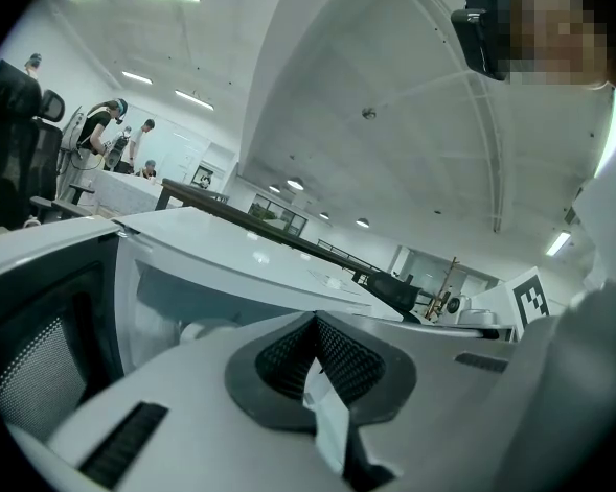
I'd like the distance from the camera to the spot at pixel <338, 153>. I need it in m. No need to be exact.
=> 3.23
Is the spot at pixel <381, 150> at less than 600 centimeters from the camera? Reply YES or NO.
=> YES.
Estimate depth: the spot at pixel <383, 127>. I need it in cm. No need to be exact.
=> 217
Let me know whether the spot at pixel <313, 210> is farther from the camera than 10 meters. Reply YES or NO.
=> NO.
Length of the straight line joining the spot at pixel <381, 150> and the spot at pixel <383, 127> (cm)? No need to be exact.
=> 55
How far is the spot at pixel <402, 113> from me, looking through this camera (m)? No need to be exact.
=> 1.75
